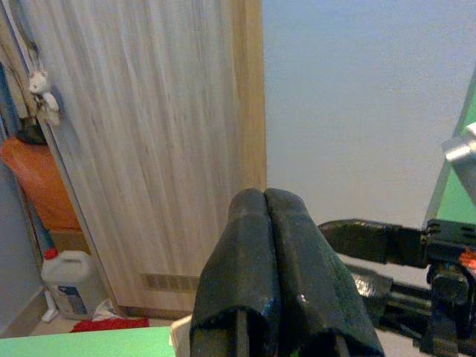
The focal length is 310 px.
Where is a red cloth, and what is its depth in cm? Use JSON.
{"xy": [114, 323], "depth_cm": 102.0}
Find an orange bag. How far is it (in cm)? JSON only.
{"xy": [32, 163], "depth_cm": 89.2}
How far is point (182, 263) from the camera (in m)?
0.889
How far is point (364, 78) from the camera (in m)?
0.434
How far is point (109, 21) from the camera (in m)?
0.607
